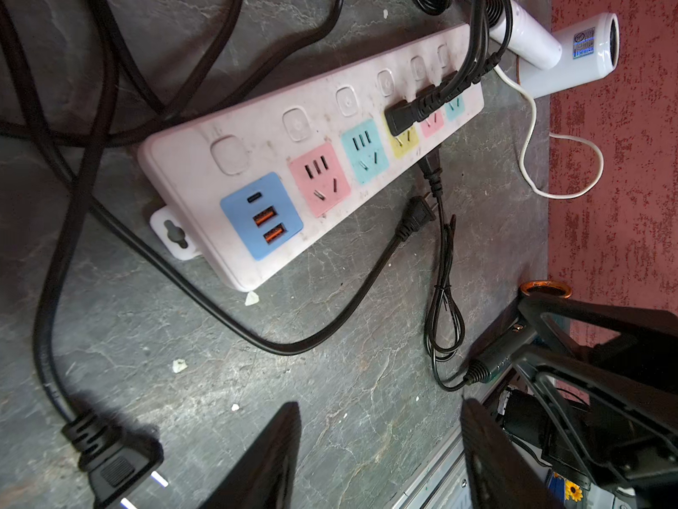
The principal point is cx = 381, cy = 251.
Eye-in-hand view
[request] Tell me the coordinates of the power strip in the camera's frame of reference, where the axes are x right, y down, z forward, in cm.
[reply] (-6.3, -3.8, 15.0)
[request] Report the vector from the camera to the plug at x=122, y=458 as three numbers in cm, with axes x right, y down, z forward.
[reply] (-11.7, 8.8, 12.9)
